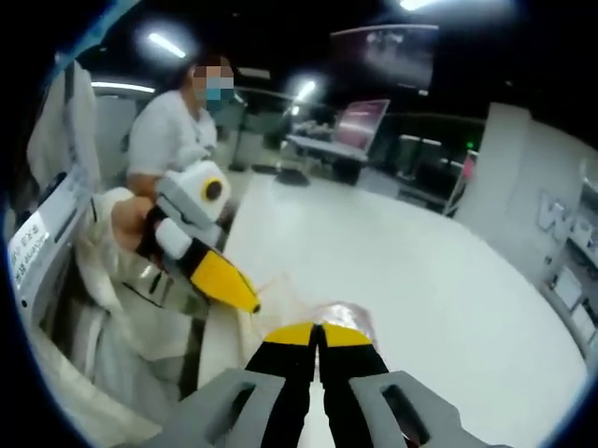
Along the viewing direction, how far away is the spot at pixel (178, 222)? roughly 16.1 centimetres
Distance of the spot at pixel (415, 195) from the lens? roughly 215.6 centimetres
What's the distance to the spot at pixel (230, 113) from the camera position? roughly 305.4 centimetres
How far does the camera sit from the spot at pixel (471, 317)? roughly 21.8 centimetres
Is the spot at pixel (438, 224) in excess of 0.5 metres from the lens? yes
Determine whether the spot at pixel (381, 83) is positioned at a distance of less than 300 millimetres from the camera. no
